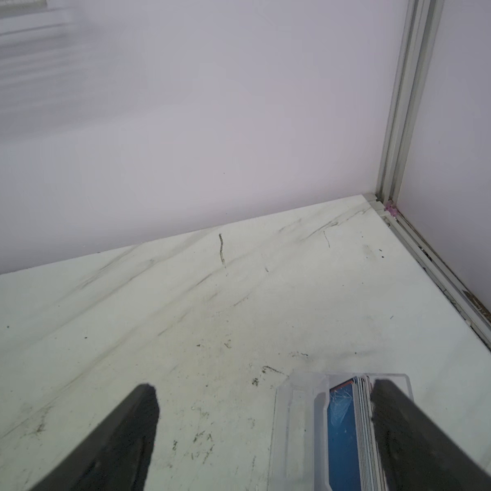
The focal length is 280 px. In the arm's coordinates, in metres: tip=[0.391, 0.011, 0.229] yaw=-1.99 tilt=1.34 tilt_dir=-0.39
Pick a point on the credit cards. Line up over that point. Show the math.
Credit cards: at (343, 434)
Going straight down, the gripper lands: below the picture
Gap right in the picture ≈ 0.046 m
Gap up in the picture ≈ 0.038 m
Picture right, in the arm's axes = (cos(yaw), sin(yaw)) = (cos(-1.99), sin(-1.99)) = (-0.407, -0.913)
Picture up, in the arm's axes = (-sin(yaw), cos(yaw)) = (0.913, -0.407)
Move = gap right · picture right + gap up · picture up = 0.046 · (-0.407, -0.913) + 0.038 · (0.913, -0.407) = (0.016, -0.057) m
Target = tip + move = (0.391, 0.011) + (0.016, -0.057) = (0.407, -0.046) m
Distance to move = √(0.016² + (-0.057)²) = 0.059 m
Lined up to begin with (within 0.02 m)? 0.059 ≥ 0.02, so no
